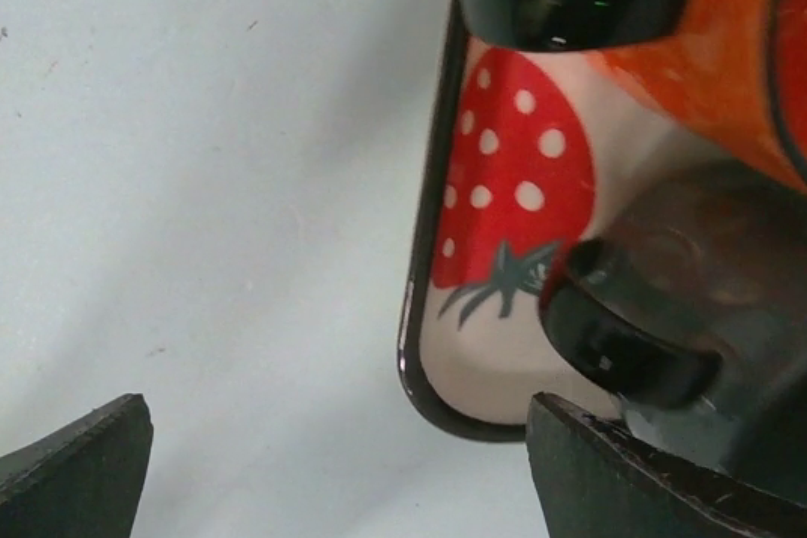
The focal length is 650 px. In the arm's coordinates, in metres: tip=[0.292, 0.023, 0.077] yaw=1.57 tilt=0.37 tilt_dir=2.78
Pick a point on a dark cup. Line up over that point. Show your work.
Dark cup: pixel (780, 356)
Spot straight below the gripper: (309, 276)
Offset right in the image ≈ 0.088 m
Offset up in the image ≈ 0.019 m, ignoring height (the point only appears below the landing spot because of the viewpoint)
Image right, in the arm's axes = (cos(yaw), sin(yaw)) = (cos(1.57), sin(1.57)) = (0.001, 1.000)
Image up, in the arm's axes = (-sin(yaw), cos(yaw)) = (-1.000, 0.001)
Move = offset right × image right + offset up × image up = 0.088 × (0.001, 1.000) + 0.019 × (-1.000, 0.001) = (-0.019, 0.088) m
Target = tip + move = (0.292, 0.023) + (-0.019, 0.088) = (0.273, 0.111) m
Distance to move = √((-0.019)² + 0.088²) = 0.090 m
Lined up before the move (within 0.02 m)? 0.090 ≥ 0.02, so no
